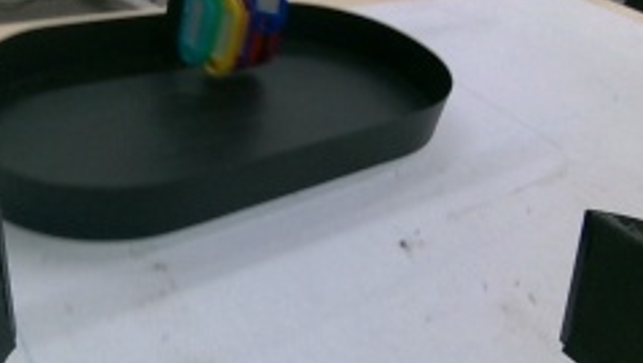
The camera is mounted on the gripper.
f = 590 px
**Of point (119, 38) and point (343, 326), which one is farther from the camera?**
Point (119, 38), by depth.

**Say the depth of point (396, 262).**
The depth is 272 millimetres.

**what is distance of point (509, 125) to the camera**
The camera is 407 millimetres from point (509, 125).

